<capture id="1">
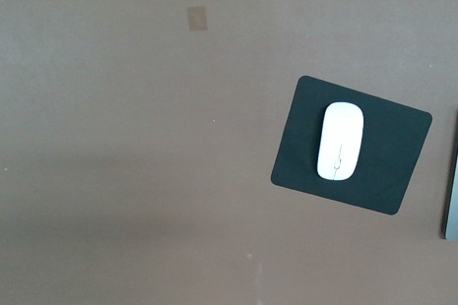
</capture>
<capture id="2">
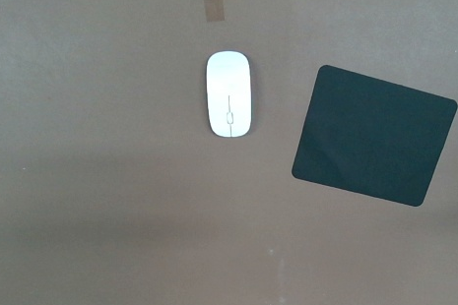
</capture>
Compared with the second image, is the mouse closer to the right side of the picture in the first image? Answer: yes
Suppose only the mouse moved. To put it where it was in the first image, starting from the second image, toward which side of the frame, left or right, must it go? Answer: right
